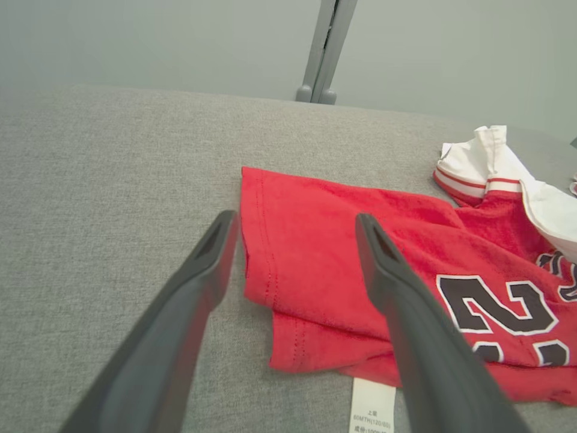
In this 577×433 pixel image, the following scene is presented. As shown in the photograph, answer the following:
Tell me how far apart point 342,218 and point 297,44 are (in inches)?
22.61

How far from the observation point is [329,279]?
0.187 m

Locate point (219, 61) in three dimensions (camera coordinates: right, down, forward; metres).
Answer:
(-0.156, -0.350, 0.641)

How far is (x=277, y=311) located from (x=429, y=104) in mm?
852

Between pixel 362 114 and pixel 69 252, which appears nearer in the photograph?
pixel 69 252

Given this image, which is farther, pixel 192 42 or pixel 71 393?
pixel 192 42

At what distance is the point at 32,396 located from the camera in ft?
0.446

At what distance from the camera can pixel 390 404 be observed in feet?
0.552

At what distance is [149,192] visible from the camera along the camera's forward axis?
225 mm

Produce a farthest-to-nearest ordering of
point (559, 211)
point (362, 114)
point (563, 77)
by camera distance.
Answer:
1. point (563, 77)
2. point (362, 114)
3. point (559, 211)

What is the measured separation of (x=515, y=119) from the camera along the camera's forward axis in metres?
0.902

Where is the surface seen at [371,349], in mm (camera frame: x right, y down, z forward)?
(48, 76, 169)

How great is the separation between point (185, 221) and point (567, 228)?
30.1cm

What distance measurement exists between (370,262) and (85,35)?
738mm

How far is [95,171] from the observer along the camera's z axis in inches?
8.99

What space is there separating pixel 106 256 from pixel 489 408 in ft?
0.666

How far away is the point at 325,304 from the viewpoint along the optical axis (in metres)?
0.175

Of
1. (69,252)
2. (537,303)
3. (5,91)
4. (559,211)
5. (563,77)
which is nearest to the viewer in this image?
(69,252)

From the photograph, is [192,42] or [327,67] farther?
[327,67]

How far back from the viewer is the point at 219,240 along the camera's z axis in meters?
0.089

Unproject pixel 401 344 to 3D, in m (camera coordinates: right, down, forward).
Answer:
(0.027, 0.031, 0.071)

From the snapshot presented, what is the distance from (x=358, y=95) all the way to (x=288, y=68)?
8.14 inches

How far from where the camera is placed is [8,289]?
161 millimetres
